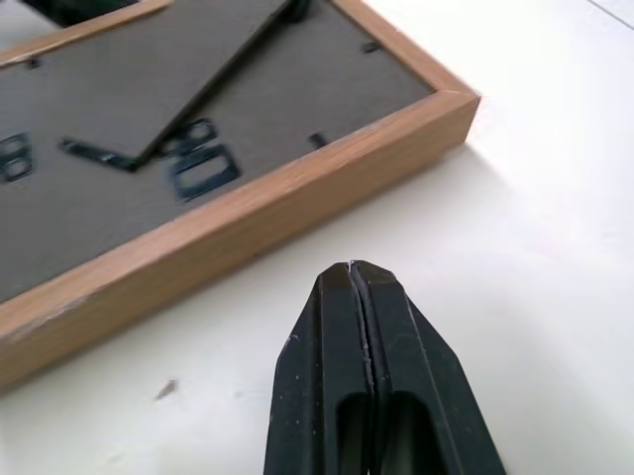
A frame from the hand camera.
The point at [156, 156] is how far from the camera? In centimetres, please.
12.7
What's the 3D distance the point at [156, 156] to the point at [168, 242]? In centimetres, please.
3.6
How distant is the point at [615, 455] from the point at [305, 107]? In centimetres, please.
12.9
